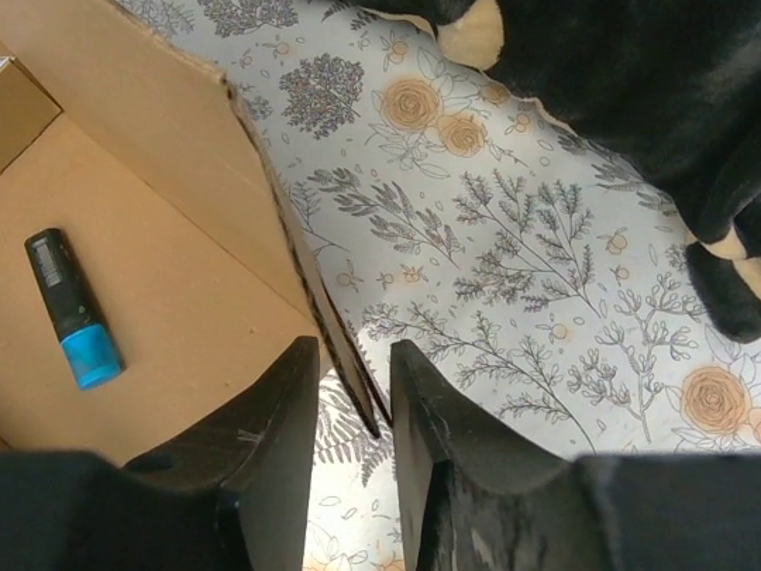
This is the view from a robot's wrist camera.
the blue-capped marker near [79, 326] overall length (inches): 4
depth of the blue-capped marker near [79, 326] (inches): 14
